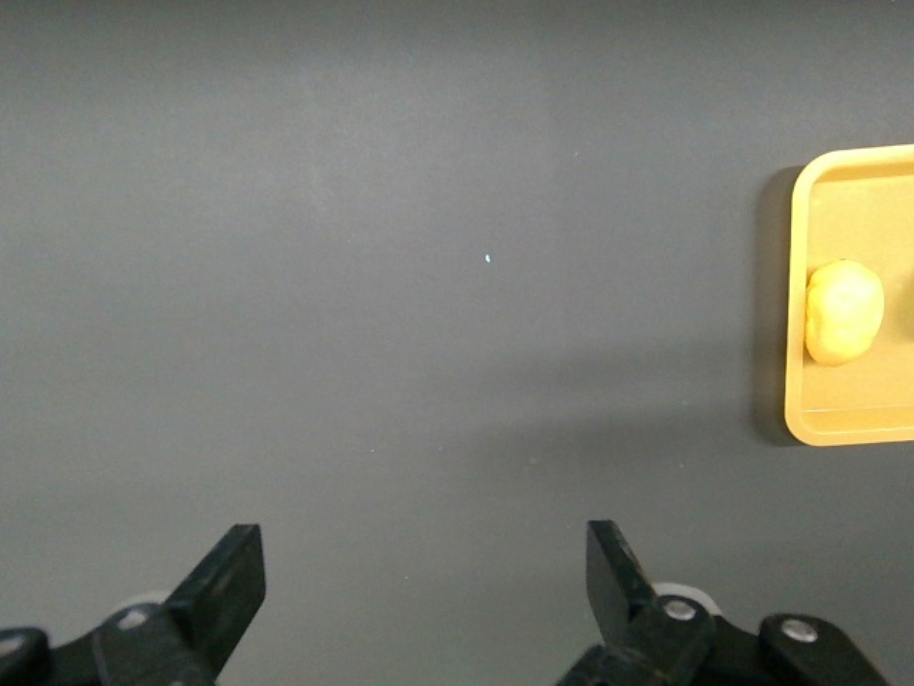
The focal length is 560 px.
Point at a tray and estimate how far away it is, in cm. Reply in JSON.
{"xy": [851, 193], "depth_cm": 49.1}
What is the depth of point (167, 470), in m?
0.562
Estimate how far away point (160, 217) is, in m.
0.512
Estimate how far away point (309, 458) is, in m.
0.555
